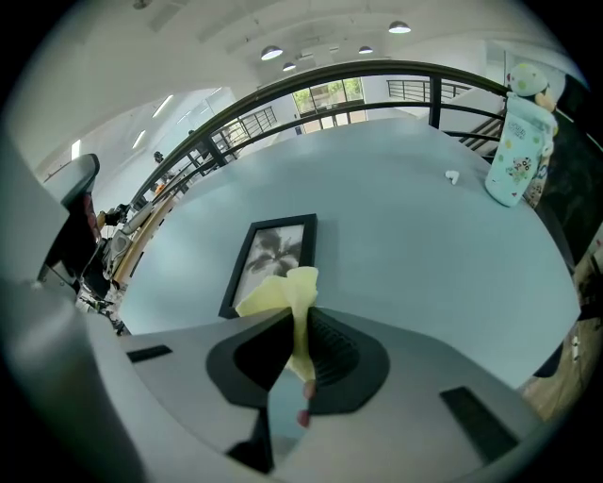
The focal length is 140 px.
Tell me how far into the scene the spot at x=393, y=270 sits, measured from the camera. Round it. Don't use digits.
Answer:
six inches
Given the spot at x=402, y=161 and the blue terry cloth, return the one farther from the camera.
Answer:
no blue terry cloth in view
